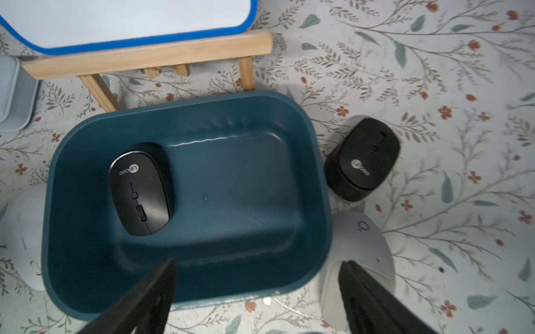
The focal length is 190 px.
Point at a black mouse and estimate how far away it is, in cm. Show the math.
Pixel: (140, 172)
Edges: (134, 146), (149, 234)
Apparent size = √((149 − 134)² + (234 − 146)²) = 89 px
Actual size ≈ 9.3 cm
Depth = focal length × actual size / apparent size = 190 × 9.3 / 89 = 19.9 cm
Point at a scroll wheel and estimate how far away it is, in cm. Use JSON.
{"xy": [140, 210], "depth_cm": 19.9}
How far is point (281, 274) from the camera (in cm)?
16.4
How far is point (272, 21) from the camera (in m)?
0.270
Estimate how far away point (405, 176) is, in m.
0.225
